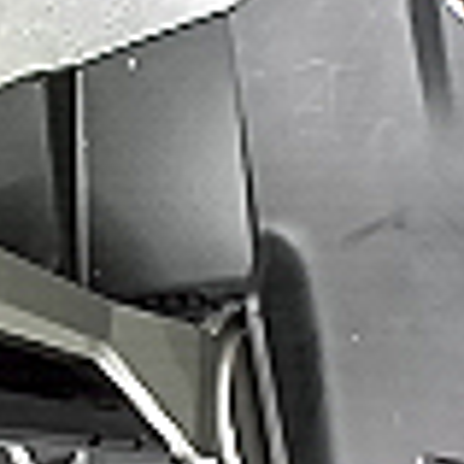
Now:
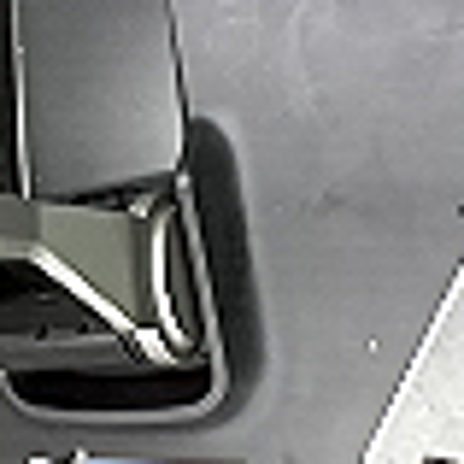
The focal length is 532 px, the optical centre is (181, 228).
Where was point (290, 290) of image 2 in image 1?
[371, 431]
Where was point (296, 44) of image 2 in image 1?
[379, 161]
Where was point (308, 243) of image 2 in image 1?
[392, 381]
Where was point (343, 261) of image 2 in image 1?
[433, 405]
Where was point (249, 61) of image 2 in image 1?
[326, 176]
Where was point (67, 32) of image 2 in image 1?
[132, 125]
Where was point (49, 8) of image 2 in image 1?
[115, 100]
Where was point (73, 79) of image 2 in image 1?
[136, 173]
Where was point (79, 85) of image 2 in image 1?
[142, 180]
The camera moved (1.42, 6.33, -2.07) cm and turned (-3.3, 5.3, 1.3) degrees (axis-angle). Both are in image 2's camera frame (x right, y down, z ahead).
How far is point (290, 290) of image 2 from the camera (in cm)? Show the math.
Match in image 1: (371, 431)
Lens distortion: small
Without the rotation = (371, 431) rotated by (3.3, -5.3, -1.3) degrees = (318, 388)
Parallax in y = 388 - 290 = 98 px
Pixels from centre = 388 - 228 = 160 px
Depth = (focal length · move down - pixels from centre · move ahead) / parallax = (532 · 6.33 - 160 · (-2.07)) / 98 = (3367.56 - (-331.2)) / 98 = 3698.76 / 98 = 37.7 cm
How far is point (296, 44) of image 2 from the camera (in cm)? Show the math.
Match in image 1: (379, 161)
Lens distortion: small
Without the rotation = (379, 161) rotated by (3.3, -5.3, -1.3) degrees = (324, 128)
Parallax in y = 128 - 44 = 84 px
Pixels from centre = 128 - 228 = -100 px
Depth = (focal length · move down - pixels from centre · move ahead) / parallax = (532 · 6.33 - (-100) · (-2.07)) / 84 = (3367.56 - 207) / 84 = 3160.56 / 84 = 37.6 cm
